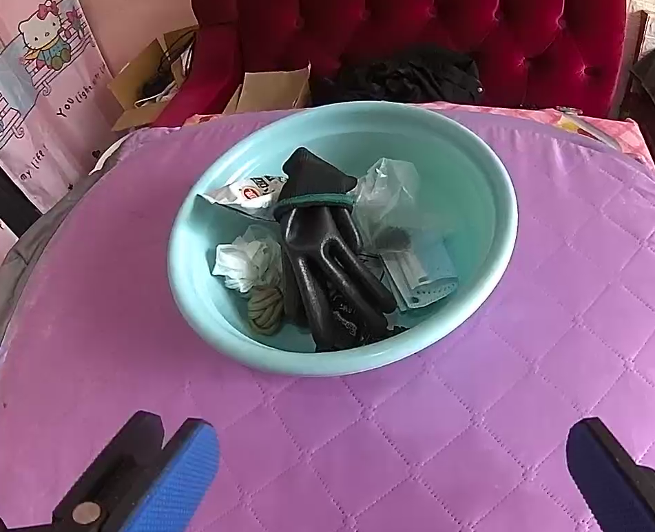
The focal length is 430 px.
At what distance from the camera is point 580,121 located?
19.30 inches

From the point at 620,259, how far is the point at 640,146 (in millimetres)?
246

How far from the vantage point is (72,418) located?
1.180 ft

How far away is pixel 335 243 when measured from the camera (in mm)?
314

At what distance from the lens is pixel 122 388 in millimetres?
369

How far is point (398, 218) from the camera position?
0.34 m

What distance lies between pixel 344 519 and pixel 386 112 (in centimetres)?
35.1

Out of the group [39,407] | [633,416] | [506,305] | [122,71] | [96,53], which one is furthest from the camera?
[96,53]

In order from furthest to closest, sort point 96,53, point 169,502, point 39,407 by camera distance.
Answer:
point 96,53, point 39,407, point 169,502

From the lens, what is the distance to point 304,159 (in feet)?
1.05

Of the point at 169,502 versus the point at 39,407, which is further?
the point at 39,407

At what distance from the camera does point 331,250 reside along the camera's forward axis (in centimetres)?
31.6

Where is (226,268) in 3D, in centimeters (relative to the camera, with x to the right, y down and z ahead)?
(-8.4, 0.1, 34.4)

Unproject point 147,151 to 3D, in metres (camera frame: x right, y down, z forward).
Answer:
(-0.271, -0.170, 0.574)

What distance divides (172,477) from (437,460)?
0.793ft

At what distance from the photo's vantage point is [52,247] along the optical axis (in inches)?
19.84

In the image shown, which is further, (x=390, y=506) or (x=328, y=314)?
(x=328, y=314)

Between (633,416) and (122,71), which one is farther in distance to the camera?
(122,71)

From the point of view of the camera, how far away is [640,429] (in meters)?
0.24

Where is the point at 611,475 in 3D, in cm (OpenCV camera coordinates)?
(6.3, 4.7, 7.1)

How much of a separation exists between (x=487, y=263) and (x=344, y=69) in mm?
1001

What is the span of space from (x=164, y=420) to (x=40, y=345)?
0.715 ft

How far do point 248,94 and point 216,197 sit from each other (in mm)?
932
